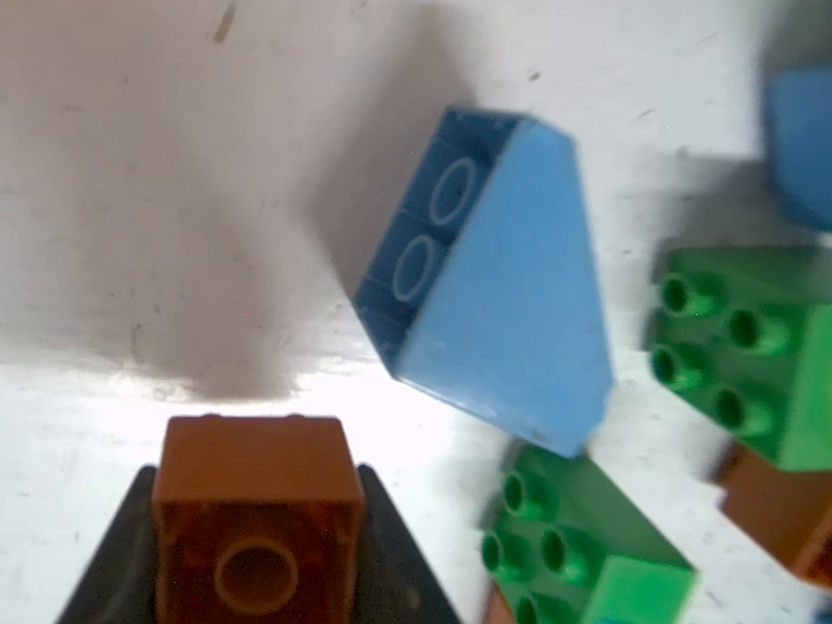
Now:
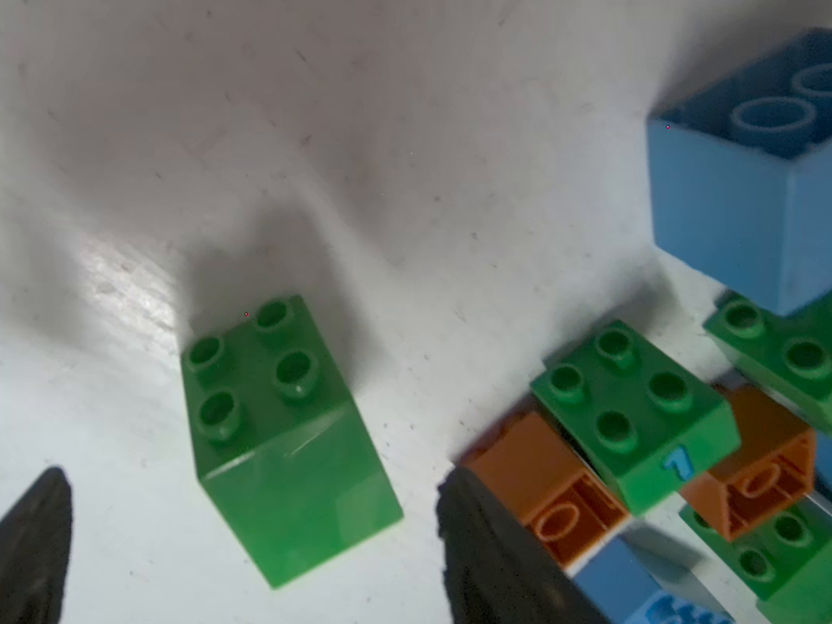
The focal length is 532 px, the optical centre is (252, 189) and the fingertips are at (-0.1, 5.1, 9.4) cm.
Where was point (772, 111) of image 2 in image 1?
[417, 260]
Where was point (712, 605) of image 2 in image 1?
out of view
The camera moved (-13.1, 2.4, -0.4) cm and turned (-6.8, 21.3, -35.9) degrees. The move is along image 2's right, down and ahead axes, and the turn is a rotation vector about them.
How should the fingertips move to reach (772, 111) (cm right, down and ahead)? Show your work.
Same point in image 1: (417, 260)
Lens distortion: small
Without the rotation = (417, 260) rotated by (6.8, -21.3, 35.9) degrees = (175, 219)
Parallax in x = 175 − 772 = -597 px
Pixels from centre = 175 − 252 = -77 px
Depth = (focal length × move right − pixels from centre × move ahead) / parallax = (532 × (-13.1) − (-77) × (-0.4)) / (-597) = (-6969.2 − 30.8) / (-597) = -7000 / (-597) = 11.7 cm
Right of the camera = (x − centre x) × depth / focal length = (772 − 252) × 11.7 / 532 = 11.4 cm
Down from the camera = (y − centre y) × depth / focal length = (111 − 189) × 11.7 / 532 = -1.7 cm
Offset = (right, down, depth) − fingertips = (11.4, -1.7, 11.7) − (-0.1, 5.1, 9.4) = (11.5, -6.8, 2.3) cm
Is that point where the fingertips would close? no
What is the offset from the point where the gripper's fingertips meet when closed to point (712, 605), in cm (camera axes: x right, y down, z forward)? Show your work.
Same point in image 1: out of view, so can't triangulate
Depth by eye ≈ 20.5 cm
Right of the camera ≈ 17.8 cm
Down from the camera ≈ 15.1 cm
Offset = (right, down, depth) − fingertips = (17.8, 15.1, 20.5) − (-0.1, 5.1, 9.4) = (17.9, 10.0, 11.1) cm
Is that point where the fingertips would close? no
